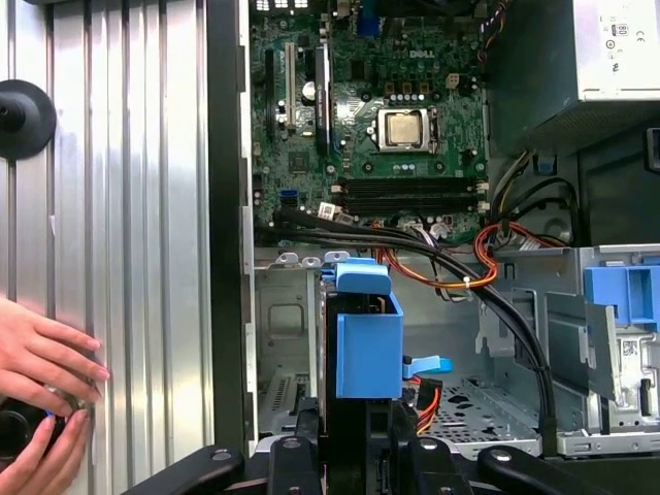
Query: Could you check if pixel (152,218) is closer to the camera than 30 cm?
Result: No
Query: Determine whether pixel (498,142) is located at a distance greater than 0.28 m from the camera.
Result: Yes
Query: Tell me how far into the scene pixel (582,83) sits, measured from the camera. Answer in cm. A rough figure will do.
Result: Roughly 29 cm
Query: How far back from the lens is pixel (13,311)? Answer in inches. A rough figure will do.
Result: Roughly 16 in
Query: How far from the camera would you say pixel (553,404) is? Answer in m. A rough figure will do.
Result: Roughly 0.29 m
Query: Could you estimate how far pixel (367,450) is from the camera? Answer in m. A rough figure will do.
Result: Roughly 0.12 m
